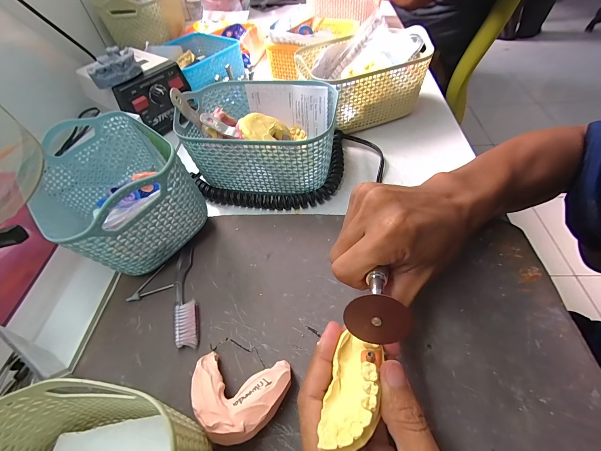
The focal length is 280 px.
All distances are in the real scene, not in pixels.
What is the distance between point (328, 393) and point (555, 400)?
16.1 centimetres

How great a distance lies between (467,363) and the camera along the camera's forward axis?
20.7 cm

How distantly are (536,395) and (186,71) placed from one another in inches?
21.18

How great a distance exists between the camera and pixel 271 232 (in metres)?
0.296

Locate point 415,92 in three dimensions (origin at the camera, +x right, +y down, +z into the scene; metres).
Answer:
(0.154, -0.178, 0.377)

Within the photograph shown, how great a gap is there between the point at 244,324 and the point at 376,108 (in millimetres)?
309

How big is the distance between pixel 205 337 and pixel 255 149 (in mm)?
174

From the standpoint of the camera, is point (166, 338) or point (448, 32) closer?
point (166, 338)

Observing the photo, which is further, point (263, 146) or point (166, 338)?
point (263, 146)

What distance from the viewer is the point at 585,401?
18.7 cm

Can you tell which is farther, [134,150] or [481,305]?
[134,150]

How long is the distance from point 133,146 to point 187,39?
0.305 metres

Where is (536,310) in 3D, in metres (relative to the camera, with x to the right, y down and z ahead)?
(0.189, 0.068, 0.225)

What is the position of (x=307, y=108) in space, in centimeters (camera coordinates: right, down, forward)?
(0.9, -14.1, 34.1)

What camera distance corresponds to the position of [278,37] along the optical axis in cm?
44.1

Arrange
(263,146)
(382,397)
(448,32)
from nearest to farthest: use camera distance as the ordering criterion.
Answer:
(382,397), (263,146), (448,32)

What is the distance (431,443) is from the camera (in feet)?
0.425

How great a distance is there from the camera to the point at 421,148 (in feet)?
1.212

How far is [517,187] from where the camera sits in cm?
26.2

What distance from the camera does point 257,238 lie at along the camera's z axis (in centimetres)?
29.2

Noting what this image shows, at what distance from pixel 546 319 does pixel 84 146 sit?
18.52 inches

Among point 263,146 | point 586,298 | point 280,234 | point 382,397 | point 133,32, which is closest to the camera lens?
point 382,397

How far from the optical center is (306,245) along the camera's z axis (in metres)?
0.285
